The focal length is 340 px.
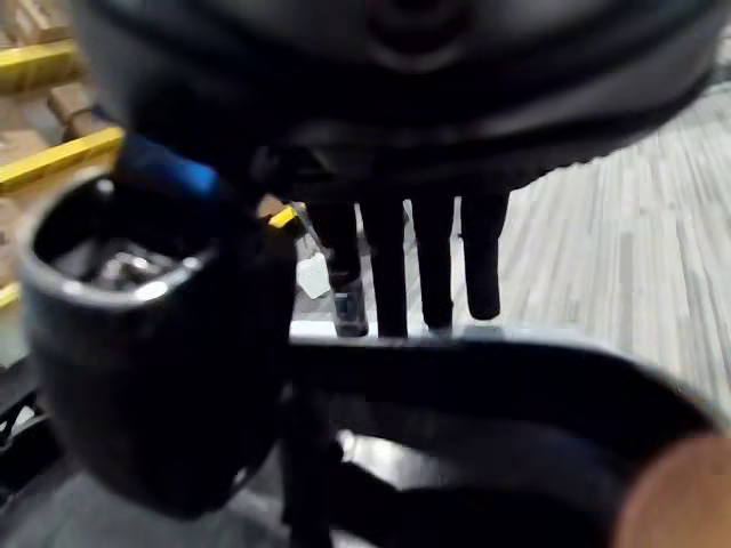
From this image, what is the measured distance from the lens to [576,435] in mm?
87

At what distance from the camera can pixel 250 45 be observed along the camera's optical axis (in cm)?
5.0

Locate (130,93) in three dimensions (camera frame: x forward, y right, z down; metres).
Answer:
(0.057, -0.040, -0.031)

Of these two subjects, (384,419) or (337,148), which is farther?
(384,419)

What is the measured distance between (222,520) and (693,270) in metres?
0.228

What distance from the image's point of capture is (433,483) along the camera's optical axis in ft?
0.280

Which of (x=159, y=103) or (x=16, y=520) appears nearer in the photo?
(x=159, y=103)

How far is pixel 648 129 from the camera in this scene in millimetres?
55

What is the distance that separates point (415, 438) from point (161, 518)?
0.302ft

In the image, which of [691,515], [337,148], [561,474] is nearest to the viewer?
[337,148]

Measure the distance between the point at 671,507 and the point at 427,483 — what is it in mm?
96

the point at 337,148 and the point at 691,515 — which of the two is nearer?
the point at 337,148

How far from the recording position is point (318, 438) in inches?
3.58

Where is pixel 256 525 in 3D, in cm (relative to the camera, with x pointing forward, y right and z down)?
(10.3, -3.5, 7.2)

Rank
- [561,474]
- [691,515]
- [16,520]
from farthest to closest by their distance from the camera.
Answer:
[16,520] → [691,515] → [561,474]

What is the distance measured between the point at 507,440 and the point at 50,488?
0.193 metres

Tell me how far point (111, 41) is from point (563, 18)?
6.6 centimetres

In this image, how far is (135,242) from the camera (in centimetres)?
6.0

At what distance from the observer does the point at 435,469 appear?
0.286 ft

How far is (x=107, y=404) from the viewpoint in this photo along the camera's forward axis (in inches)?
2.03

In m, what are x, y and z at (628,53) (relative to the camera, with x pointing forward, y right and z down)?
(0.044, 0.033, -0.030)

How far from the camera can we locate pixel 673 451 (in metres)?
0.130
